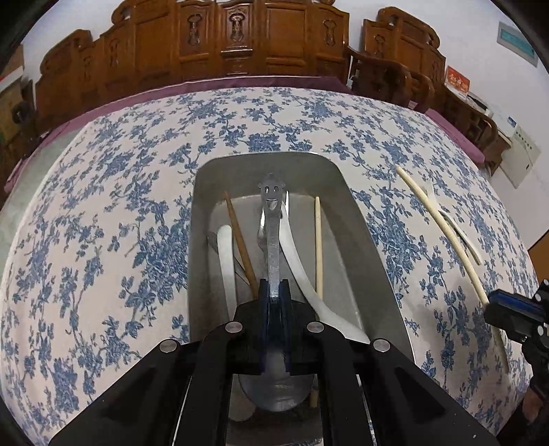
<question>From the viewpoint of this shot, is the surface at (x=249, y=269) under 0.3 metres away? Write 1 for yes and 0 for no.</question>
<answer>1</answer>
<question>From the viewpoint of this shot, is the surface at (x=161, y=197) under 0.43 metres away? Write 1 for yes and 0 for no.</question>
<answer>1</answer>
<question>From the viewpoint of this shot, is the surface at (x=162, y=88) under 0.33 metres away? Write 1 for yes and 0 for no.</question>
<answer>0</answer>
<question>From the viewpoint of this shot, is the surface at (x=195, y=347) under 0.05 metres away? Write 1 for yes and 0 for no.</question>
<answer>0</answer>
<question>From the viewpoint of this shot, is the surface at (x=381, y=124) under 0.2 metres away? Write 1 for yes and 0 for no.</question>
<answer>0</answer>
